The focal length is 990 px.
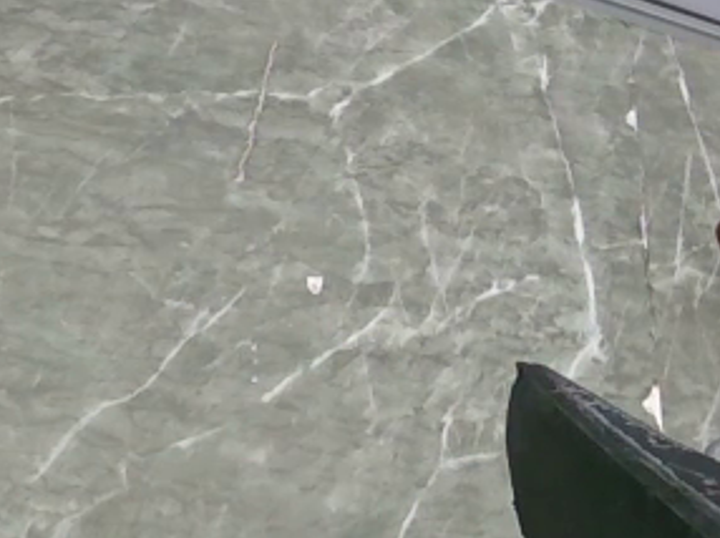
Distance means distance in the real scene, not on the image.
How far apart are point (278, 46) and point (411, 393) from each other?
21.6 centimetres

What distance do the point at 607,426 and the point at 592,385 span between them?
0.386 meters

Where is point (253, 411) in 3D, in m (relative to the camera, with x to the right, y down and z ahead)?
(-0.047, 0.061, 0.425)

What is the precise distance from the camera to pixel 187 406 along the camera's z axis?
1.362 feet

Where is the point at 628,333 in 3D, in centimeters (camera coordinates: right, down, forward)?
(13.5, 3.3, 51.8)

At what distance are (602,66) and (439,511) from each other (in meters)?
0.330

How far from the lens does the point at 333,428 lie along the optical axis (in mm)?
433

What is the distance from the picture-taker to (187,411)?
1.360ft

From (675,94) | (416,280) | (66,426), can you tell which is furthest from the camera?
(675,94)

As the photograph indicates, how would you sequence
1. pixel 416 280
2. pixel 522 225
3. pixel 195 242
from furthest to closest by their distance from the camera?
pixel 522 225 → pixel 416 280 → pixel 195 242

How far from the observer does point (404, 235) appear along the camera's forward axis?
50.6cm

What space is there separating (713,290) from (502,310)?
13.3 cm

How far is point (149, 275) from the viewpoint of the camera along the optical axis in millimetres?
444

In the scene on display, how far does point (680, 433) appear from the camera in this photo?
0.494 metres

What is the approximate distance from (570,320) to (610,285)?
0.038 metres

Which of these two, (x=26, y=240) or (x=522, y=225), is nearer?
(x=26, y=240)

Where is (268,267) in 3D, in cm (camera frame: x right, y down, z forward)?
(-4.4, -0.1, 46.8)

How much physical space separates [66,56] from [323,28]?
15.2 centimetres

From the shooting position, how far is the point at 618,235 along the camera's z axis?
0.555m

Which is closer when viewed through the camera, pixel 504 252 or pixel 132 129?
pixel 132 129

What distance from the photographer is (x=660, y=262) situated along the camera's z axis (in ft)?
1.815

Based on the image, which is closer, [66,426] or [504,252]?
[66,426]

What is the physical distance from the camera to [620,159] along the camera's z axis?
590 millimetres
